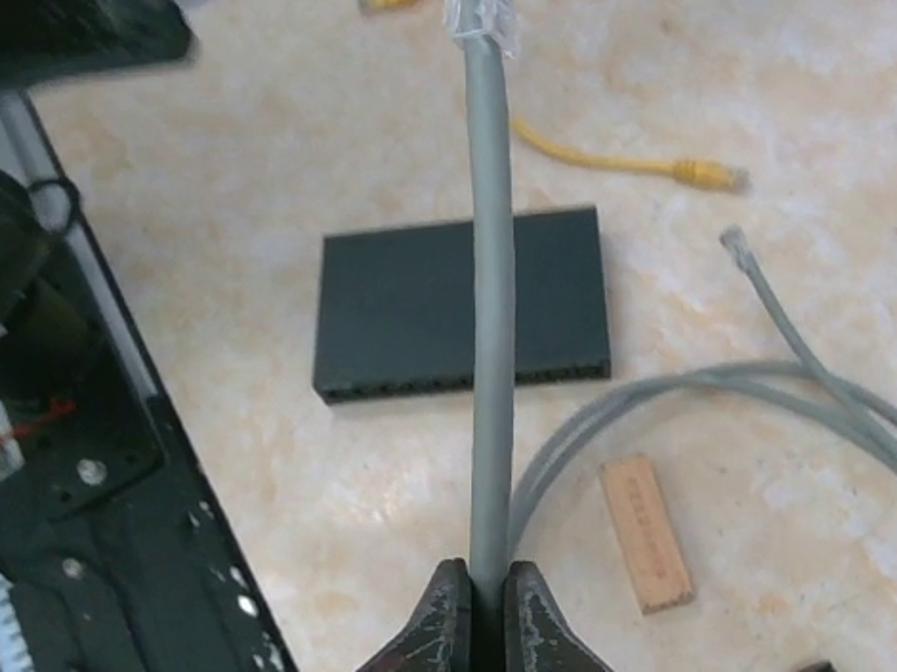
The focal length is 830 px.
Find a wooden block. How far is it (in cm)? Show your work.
Position in the image: (661, 579)
Edges: (621, 460), (669, 605)
Size in pixels = sqrt((669 - 621)^2 + (605 - 460)^2) = 153 px
Physical size ≈ 7.5 cm
Distance from the camera = focal length * physical size / size in pixels = 830 * 7.5 / 153 = 40.7 cm
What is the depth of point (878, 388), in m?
0.425
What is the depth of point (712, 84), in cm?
51.8
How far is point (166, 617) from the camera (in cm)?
42.1
